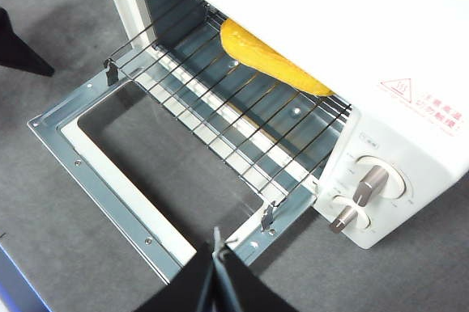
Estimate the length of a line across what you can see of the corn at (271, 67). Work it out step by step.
Actual span ~ 10.9 cm
Opposite edges: (220, 31), (310, 94)
Span in the image = sqrt((310 - 220)**2 + (94 - 31)**2) = 110 px
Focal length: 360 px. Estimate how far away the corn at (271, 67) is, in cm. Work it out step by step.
Depth = focal length * actual span / span in the image = 360 * 10.9 / 110 = 35.7 cm
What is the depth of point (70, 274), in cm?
39.2
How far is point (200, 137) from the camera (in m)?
0.433
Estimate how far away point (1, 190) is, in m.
0.435
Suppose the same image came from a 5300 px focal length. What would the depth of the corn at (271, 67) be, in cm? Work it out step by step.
Depth = focal length * actual span / span in the image = 5300 * 10.9 / 110 = 525.2 cm
